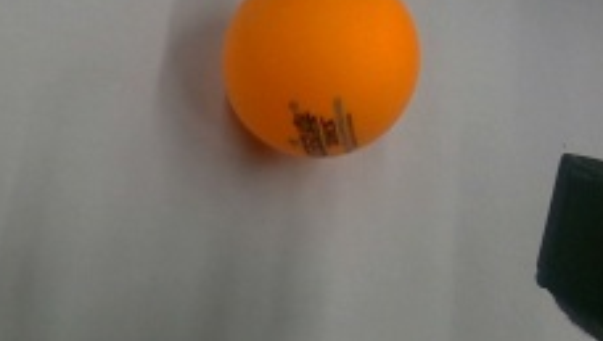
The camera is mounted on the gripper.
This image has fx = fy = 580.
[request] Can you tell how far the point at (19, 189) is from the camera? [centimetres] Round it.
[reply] About 11 cm.
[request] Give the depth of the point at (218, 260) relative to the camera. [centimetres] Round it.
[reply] Its depth is about 13 cm.
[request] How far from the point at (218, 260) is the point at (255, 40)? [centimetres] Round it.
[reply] Around 5 cm, point to point.
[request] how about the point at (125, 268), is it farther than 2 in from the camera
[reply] Yes
